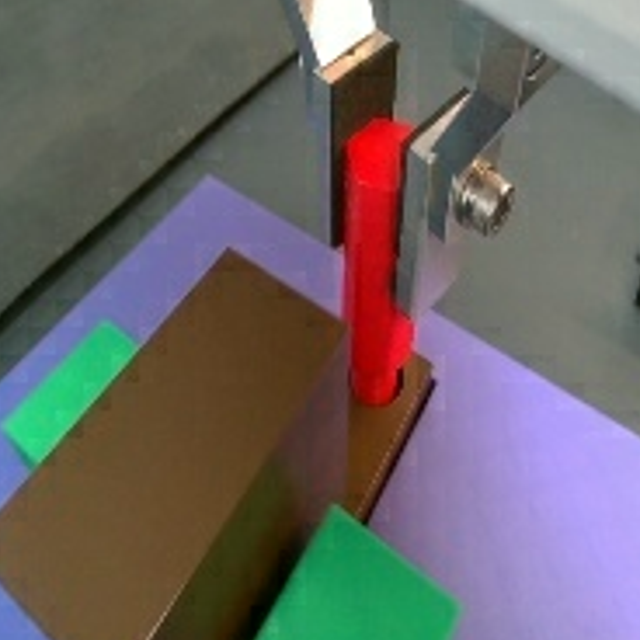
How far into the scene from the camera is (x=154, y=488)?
0.086 m

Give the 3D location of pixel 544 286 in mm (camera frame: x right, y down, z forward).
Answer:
(125, -14, 298)

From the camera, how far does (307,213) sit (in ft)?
1.090

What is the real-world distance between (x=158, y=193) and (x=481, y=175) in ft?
0.880

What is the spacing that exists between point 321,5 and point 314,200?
21.2 centimetres

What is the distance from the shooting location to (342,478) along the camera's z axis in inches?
4.99

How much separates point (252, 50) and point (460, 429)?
289mm

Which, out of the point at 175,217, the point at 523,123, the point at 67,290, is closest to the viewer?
the point at 175,217

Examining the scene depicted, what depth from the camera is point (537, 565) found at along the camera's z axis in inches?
6.29

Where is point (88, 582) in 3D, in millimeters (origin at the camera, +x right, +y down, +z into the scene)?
(-33, 28, 78)

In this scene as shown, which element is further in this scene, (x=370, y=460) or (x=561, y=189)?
(x=561, y=189)

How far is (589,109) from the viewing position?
1.290 feet

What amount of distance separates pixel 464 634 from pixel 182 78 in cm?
30.8

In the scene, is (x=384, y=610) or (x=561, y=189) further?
(x=561, y=189)

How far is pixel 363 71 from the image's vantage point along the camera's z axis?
0.450ft

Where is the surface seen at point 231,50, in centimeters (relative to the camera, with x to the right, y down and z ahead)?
(-6.0, -13.9, 38.6)

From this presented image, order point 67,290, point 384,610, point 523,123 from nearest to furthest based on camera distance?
point 384,610 < point 67,290 < point 523,123

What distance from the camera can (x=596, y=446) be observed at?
0.596 feet

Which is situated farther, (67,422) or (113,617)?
(67,422)

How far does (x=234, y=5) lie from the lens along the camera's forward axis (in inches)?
15.38

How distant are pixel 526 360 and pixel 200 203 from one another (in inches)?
6.67

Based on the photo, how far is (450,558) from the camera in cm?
16.2

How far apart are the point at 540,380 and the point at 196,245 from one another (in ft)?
0.477
